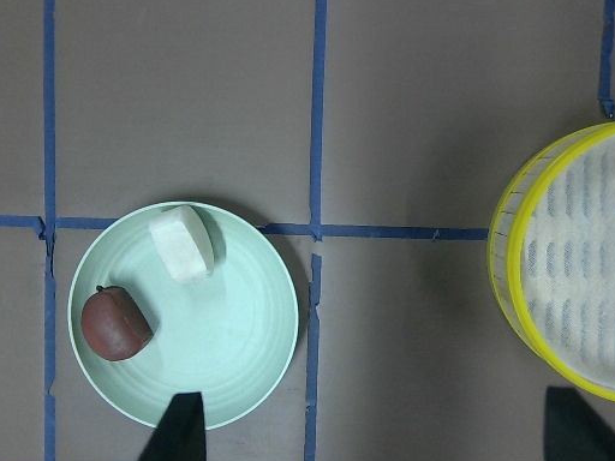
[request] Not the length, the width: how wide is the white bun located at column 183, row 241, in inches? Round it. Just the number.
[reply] 2
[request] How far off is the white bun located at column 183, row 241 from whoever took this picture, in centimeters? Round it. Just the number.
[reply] 47
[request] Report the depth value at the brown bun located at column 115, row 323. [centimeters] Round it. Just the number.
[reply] 47
